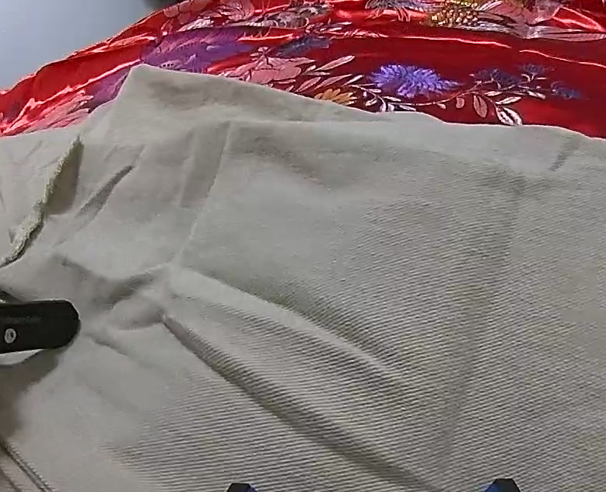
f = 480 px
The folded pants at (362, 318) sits 12.5 cm from the camera.
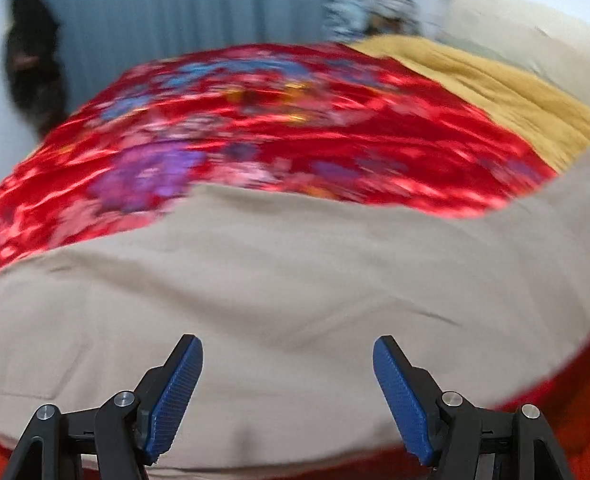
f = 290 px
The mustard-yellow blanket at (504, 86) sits 69.7 cm from the camera.
